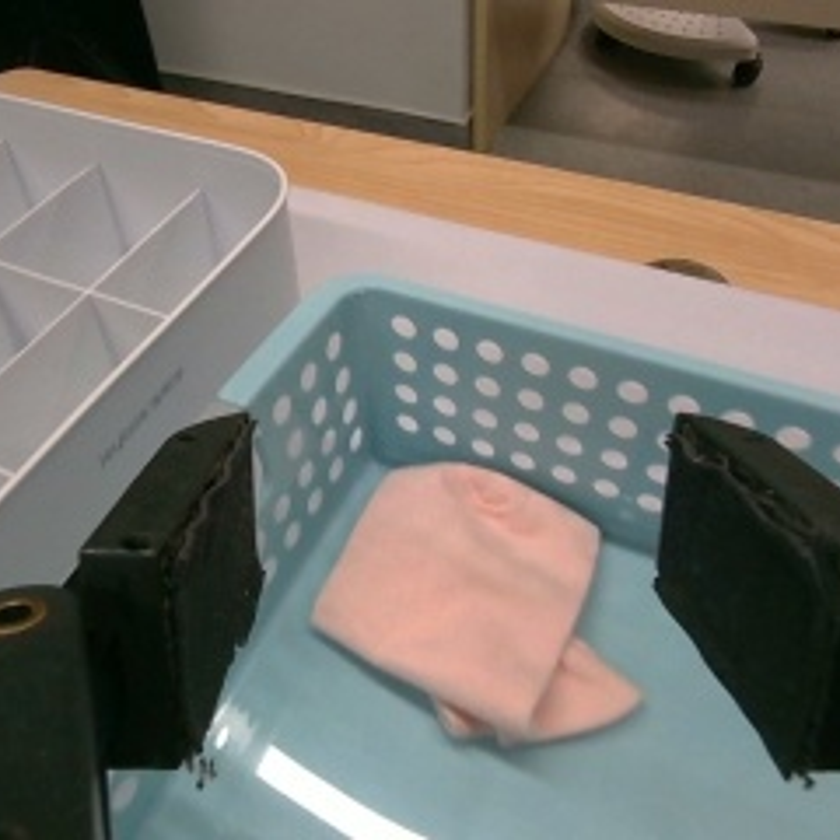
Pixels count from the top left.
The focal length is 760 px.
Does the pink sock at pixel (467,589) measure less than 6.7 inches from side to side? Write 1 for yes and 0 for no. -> 1
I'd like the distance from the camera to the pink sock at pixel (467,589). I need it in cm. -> Approx. 24.2 centimeters.
